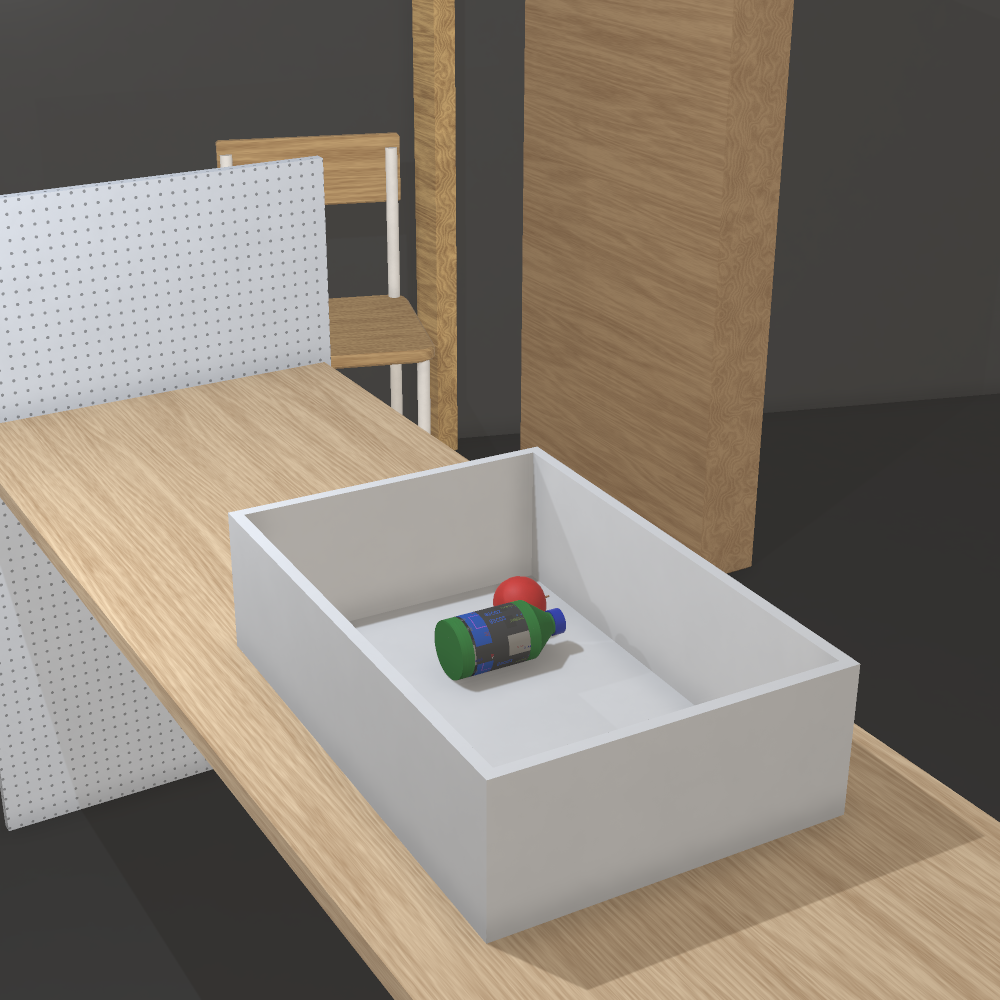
the depth at the bottle at (494,637)? (Unit: m)
=> 1.84 meters.
what is distance between the spot at pixel (594,56) and the bottle at (494,637)
(Unit: m)
=> 2.07 meters.
Tell me the distance between the camera and the spot at pixel (903,351). (Unit: m)
=> 4.61 meters.
what is distance of the spot at pixel (95,547) to the camera
(Unit: m)
=> 2.17 meters.
Guess how far the spot at pixel (594,56) is from the lens. (Unit: m)
=> 3.59 meters.
The spot at pixel (893,590): less than 8.8 meters from camera? Yes or no?
=> Yes.
